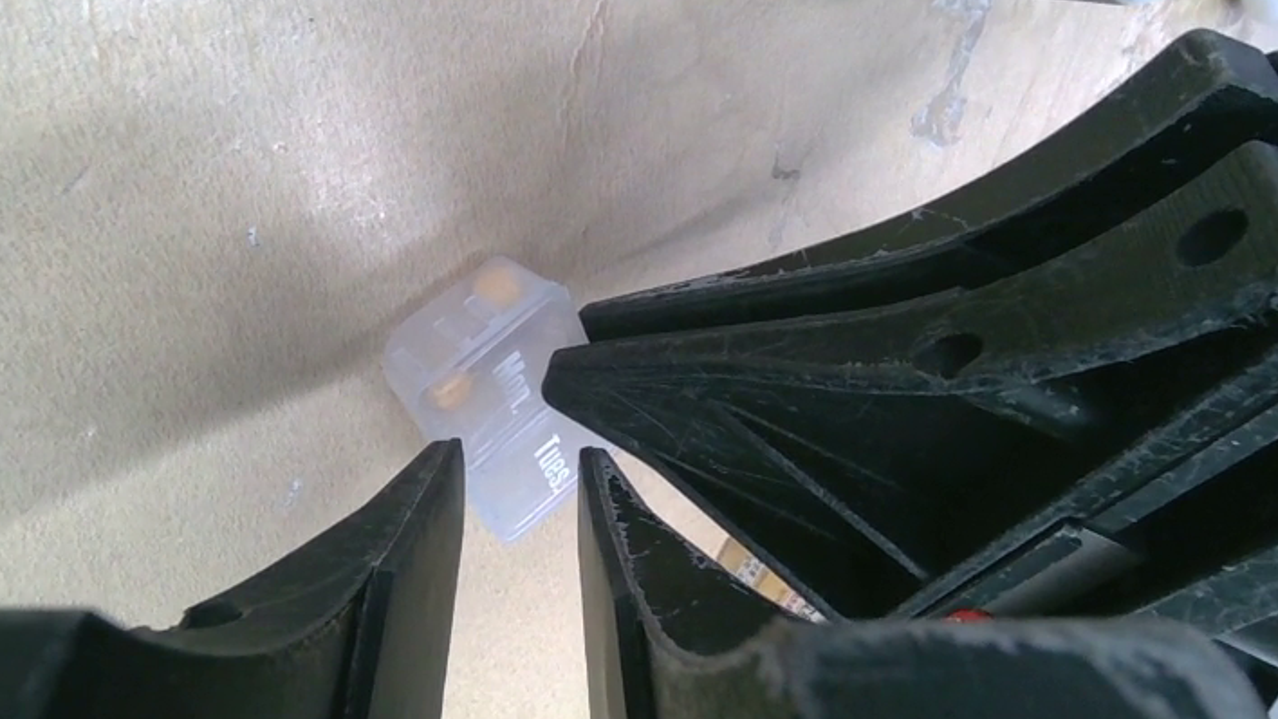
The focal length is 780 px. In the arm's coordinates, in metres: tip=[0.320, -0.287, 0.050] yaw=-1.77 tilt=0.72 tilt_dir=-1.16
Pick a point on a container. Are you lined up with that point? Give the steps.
Container: pixel (472, 349)
Going straight down, the gripper lands at: (453, 397)
Error right in the image ≈ 0.004 m
Error up in the image ≈ 0.011 m
Image right, in the arm's axes = (cos(yaw), sin(yaw)) = (cos(-1.77), sin(-1.77)) = (-0.198, -0.980)
Image up, in the arm's axes = (-sin(yaw), cos(yaw)) = (0.980, -0.198)
Move = error right · image right + error up · image up = 0.004 · (-0.198, -0.980) + 0.011 · (0.980, -0.198) = (0.010, -0.006) m
New position = tip + move = (0.320, -0.287) + (0.010, -0.006) = (0.330, -0.293) m
Length of the move = √(0.010² + (-0.006)²) = 0.012 m
Lined up (within 0.02 m)? 0.012 < 0.02, so yes
